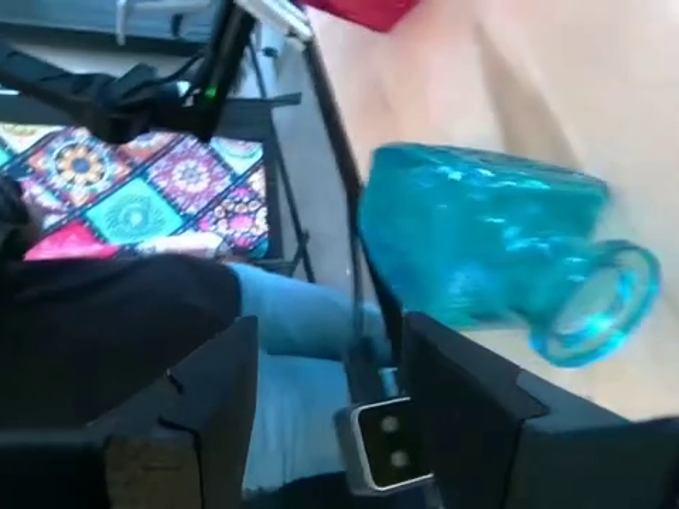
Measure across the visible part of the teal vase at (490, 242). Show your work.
Physical span ≈ 12.3 cm
Edges: (361, 200), (654, 297)
Apparent span = √((654 - 361)² + (297 - 200)²) = 309 px
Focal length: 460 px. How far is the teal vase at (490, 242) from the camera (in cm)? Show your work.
Distance from the camera = focal length × physical span / apparent span = 460 × 12.3 / 309 = 18.3 cm
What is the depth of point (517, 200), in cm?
16.7
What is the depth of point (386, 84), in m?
0.30
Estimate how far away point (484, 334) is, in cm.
23.3
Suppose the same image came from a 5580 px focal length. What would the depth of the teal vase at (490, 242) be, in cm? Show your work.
Distance from the camera = focal length × physical span / apparent span = 5580 × 12.3 / 309 = 222.1 cm
